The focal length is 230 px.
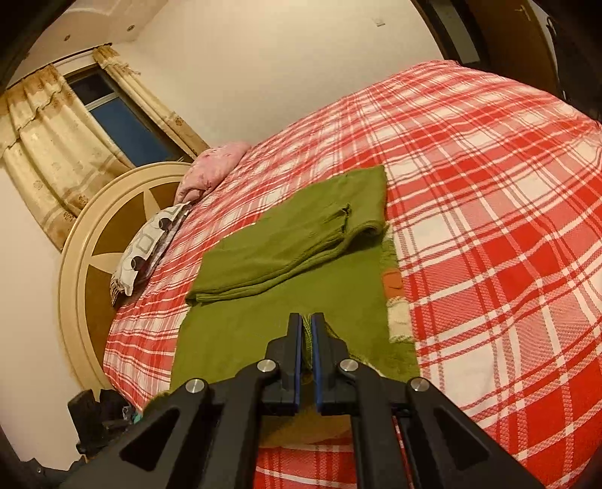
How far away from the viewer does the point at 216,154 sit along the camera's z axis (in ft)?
4.529

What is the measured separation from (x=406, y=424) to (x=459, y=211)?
0.253 meters

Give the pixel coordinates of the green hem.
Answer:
(307,339)

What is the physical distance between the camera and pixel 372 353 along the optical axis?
183mm

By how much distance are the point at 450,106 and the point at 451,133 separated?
0.167m

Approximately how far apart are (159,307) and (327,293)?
558 mm

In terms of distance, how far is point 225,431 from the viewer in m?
0.043

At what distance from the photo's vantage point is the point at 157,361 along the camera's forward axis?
40.3 centimetres

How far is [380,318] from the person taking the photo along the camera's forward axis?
19.9 cm

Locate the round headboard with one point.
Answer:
[98,233]

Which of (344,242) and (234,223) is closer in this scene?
(344,242)

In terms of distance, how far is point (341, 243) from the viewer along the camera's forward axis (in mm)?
284

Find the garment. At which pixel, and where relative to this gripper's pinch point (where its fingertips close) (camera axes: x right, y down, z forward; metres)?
(282, 301), offset (-0.029, 0.020, 0.167)

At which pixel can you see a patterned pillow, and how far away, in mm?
(151, 245), 909 mm

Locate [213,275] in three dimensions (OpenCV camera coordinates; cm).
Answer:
(-17.8, 3.4, 42.9)

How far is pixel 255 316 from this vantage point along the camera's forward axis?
311 mm

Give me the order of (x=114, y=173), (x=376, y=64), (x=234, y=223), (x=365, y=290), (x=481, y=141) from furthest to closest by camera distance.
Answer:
(x=376, y=64) → (x=114, y=173) → (x=234, y=223) → (x=481, y=141) → (x=365, y=290)

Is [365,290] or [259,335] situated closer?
[365,290]

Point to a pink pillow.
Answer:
[215, 166]

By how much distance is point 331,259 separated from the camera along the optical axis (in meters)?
0.290

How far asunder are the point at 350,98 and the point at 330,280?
109.7 cm

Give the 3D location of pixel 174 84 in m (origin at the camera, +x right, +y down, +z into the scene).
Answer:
(-1.187, -1.590, 1.414)
